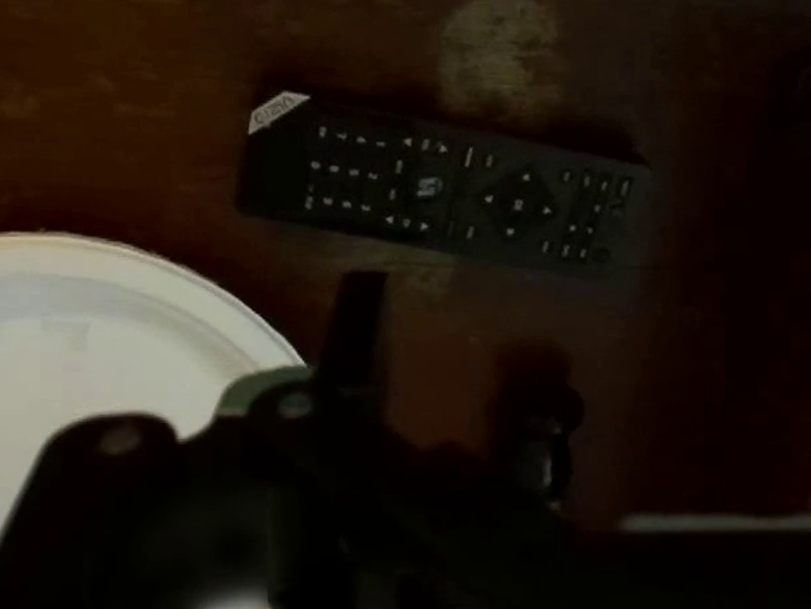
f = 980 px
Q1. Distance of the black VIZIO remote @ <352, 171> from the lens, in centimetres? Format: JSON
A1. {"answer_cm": 38.6}

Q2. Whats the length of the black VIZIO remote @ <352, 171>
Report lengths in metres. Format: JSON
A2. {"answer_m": 0.161}

